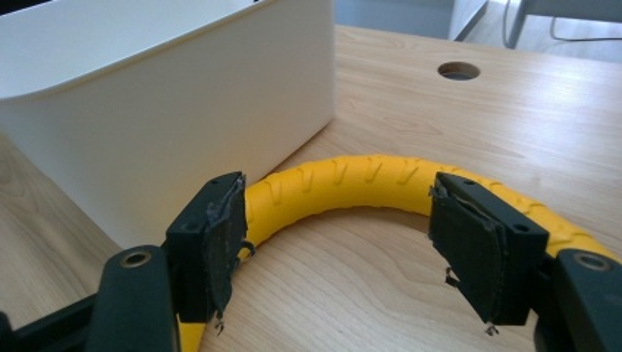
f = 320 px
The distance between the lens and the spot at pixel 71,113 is 6.2 in.
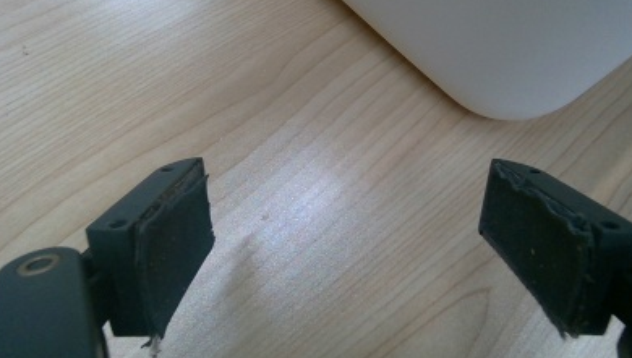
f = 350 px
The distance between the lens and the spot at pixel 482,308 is 4.9 in.
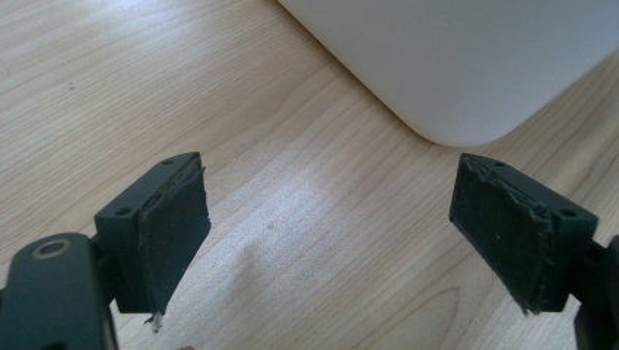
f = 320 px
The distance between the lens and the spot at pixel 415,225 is 5.9 in.
